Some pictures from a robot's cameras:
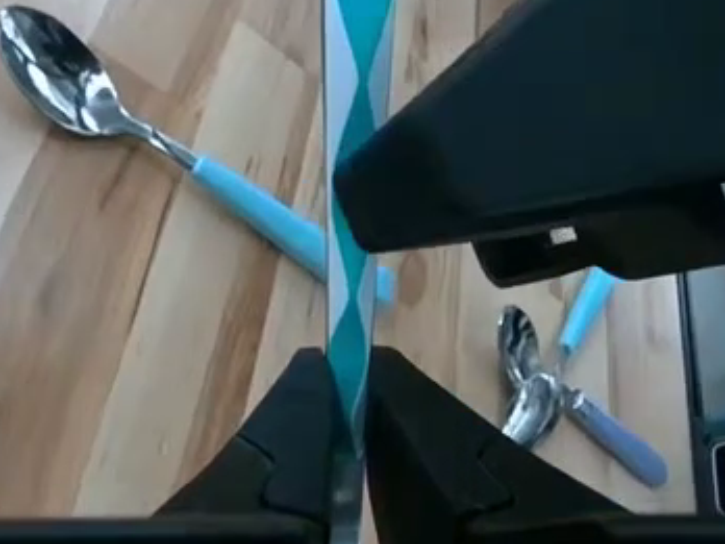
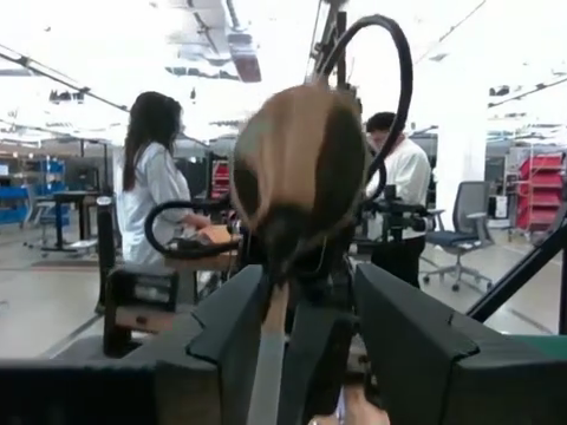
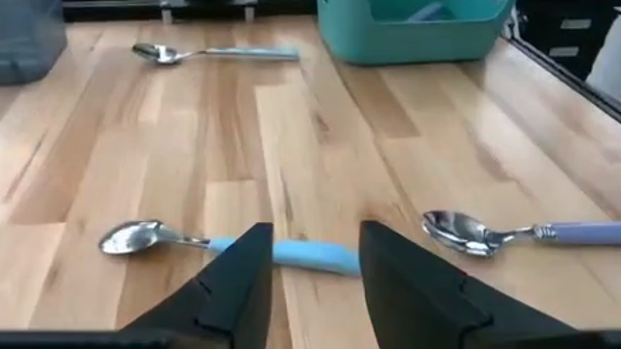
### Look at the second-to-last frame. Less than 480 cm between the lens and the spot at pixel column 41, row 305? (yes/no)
yes

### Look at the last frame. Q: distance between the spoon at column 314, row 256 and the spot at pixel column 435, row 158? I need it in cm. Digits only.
14.7

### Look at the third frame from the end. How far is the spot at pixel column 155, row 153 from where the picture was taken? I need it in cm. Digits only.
21.1

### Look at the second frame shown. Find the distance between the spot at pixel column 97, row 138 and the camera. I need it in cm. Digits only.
523.2

